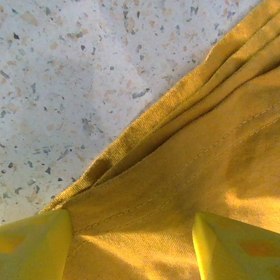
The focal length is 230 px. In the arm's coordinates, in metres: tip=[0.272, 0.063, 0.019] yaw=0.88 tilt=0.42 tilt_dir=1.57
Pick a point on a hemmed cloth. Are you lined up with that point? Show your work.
Hemmed cloth: at (221, 146)
Going straight down, the gripper lands at: (128, 219)
Error right in the image ≈ 0.042 m
Error up in the image ≈ 0.029 m
Image right, in the arm's axes = (cos(yaw), sin(yaw)) = (cos(0.88), sin(0.88)) = (0.637, 0.771)
Image up, in the arm's axes = (-sin(yaw), cos(yaw)) = (-0.771, 0.637)
Move = error right · image right + error up · image up = 0.042 · (0.637, 0.771) + 0.029 · (-0.771, 0.637) = (0.004, 0.051) m
Target = tip + move = (0.272, 0.063) + (0.004, 0.051) = (0.276, 0.114) m
Length of the move = √(0.004² + 0.051²) = 0.051 m
Lined up (within 0.02 m)? 0.051 ≥ 0.02, so no
